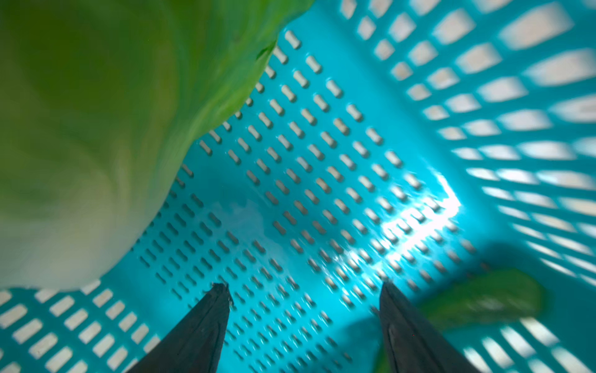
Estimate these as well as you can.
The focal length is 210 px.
end effector lateral offset to the teal basket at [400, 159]	Right by 5 cm.
the teal basket vertical misalignment, end effector frame	Up by 5 cm.
the teal basket offset from the jaw tips along pointing direction	4 cm.
